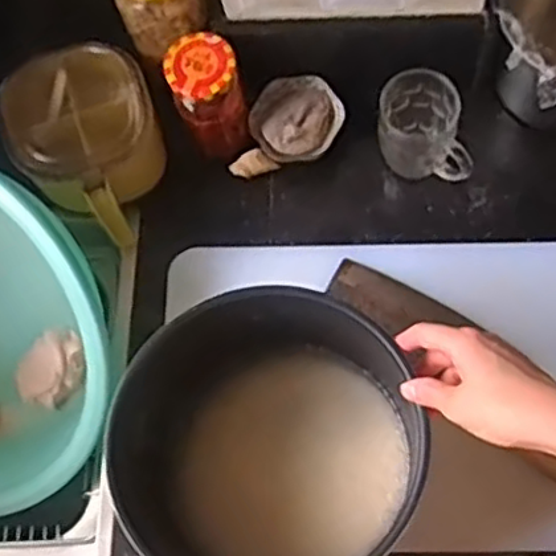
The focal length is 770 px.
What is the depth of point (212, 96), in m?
0.709
